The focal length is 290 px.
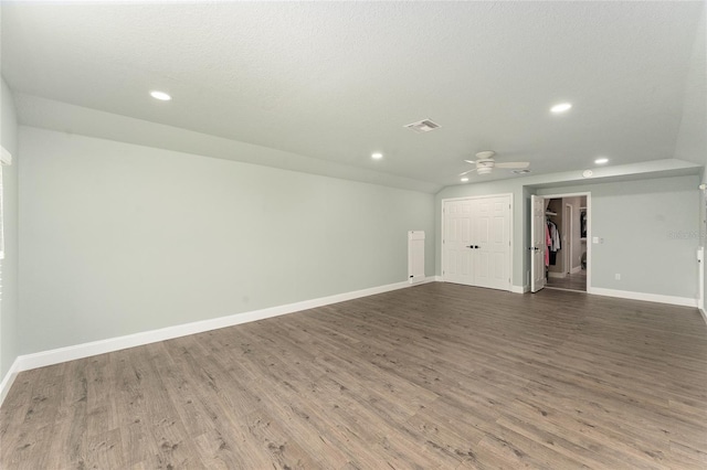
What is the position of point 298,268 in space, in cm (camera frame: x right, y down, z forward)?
(-98, 60, 511)

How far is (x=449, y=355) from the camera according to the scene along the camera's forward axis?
3.20 m

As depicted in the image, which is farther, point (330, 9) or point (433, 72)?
point (433, 72)

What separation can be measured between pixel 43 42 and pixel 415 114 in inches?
113

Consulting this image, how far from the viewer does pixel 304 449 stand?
1824 mm

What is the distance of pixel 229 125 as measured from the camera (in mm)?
3299

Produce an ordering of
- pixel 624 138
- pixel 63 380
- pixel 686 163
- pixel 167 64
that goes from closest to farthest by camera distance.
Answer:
pixel 167 64
pixel 63 380
pixel 624 138
pixel 686 163

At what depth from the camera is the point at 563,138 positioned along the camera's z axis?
3711mm

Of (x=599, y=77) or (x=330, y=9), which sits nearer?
(x=330, y=9)

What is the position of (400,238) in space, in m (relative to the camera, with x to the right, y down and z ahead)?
(1.15, 0.10, 7.03)

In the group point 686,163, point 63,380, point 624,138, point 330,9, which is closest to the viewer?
point 330,9

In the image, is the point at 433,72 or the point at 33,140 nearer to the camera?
the point at 433,72

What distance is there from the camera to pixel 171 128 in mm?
3354

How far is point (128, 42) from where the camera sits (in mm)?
1852

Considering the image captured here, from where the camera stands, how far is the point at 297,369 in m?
2.91

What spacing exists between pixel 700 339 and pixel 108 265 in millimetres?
7339

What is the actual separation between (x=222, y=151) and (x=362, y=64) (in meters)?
2.71

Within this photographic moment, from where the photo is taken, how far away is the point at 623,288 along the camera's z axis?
19.0 ft

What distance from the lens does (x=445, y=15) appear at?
161cm

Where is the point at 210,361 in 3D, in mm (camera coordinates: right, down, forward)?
(-1546, 1367, 3090)

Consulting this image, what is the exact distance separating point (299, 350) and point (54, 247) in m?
2.88

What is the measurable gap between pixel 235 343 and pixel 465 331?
306 cm

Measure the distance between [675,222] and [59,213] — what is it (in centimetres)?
935
